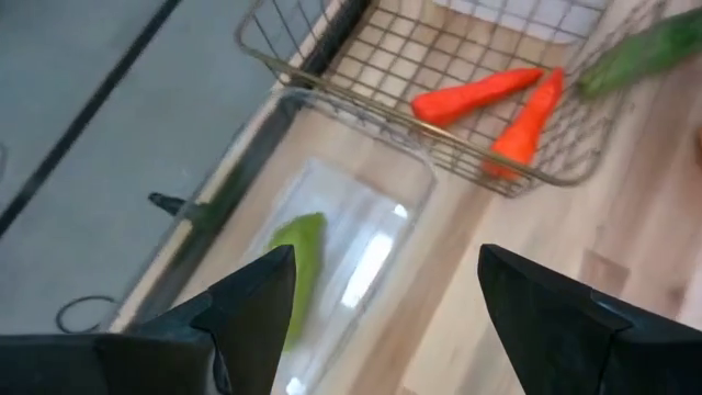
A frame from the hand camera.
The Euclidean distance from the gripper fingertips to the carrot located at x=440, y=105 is 10.7 inches.
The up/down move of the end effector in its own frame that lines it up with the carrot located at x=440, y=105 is 1.0 inches up.
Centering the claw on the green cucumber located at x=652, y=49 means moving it 10.7 inches right and 3.0 inches up.
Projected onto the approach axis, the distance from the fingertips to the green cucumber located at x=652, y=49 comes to 10.5 inches.
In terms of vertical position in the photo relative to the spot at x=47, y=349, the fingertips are further up.
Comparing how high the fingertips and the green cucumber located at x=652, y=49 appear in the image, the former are lower.
